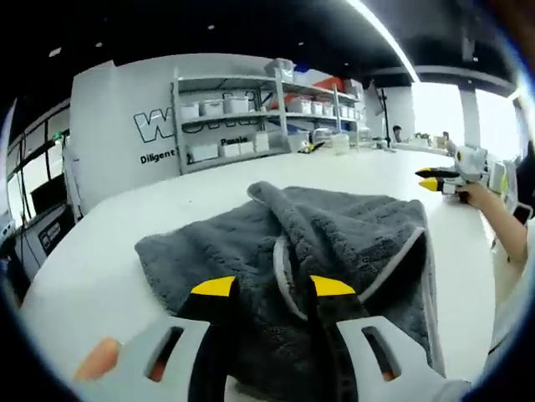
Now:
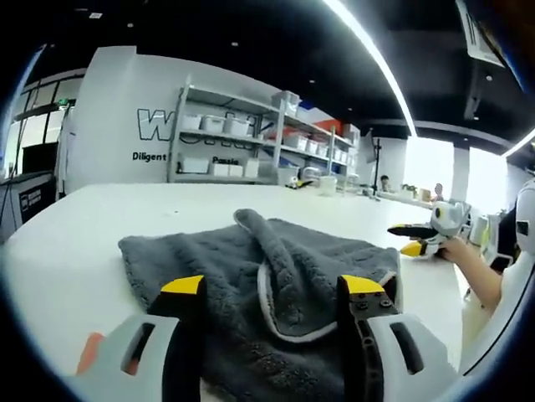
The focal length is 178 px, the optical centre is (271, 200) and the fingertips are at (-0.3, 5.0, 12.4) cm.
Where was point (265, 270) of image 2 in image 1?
[283, 243]
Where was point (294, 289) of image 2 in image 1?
[315, 261]
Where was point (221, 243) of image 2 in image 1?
[239, 222]
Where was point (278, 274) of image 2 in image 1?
[297, 245]
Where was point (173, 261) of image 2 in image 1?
[191, 252]
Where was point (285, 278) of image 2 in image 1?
[303, 249]
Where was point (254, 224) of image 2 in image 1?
[267, 196]
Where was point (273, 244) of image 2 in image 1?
[287, 214]
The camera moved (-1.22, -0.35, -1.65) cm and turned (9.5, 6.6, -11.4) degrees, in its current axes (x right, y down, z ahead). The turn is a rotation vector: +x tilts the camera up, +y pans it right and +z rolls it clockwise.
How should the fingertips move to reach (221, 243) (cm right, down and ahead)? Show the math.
Same point in image 1: (239, 222)
Lens distortion: too large to triangulate
Depth ≈ 24.7 cm
Right of the camera ≈ -7.2 cm
Down from the camera ≈ 6.2 cm
From the fingertips = (right, down, depth) − fingertips = (-7.2, 6.2, 24.7) − (-0.3, 5.0, 12.4) = (-6.9, 1.2, 12.3) cm
Between the fingers? no
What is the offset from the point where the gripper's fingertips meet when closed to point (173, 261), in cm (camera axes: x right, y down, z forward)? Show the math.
Same point in image 1: (191, 252)
Lens distortion: too large to triangulate
Depth ≈ 17.7 cm
Right of the camera ≈ -11.5 cm
Down from the camera ≈ 7.2 cm
From the fingertips = (right, down, depth) − fingertips = (-11.5, 7.2, 17.7) − (-0.3, 5.0, 12.4) = (-11.2, 2.2, 5.3) cm
Between the fingers? no
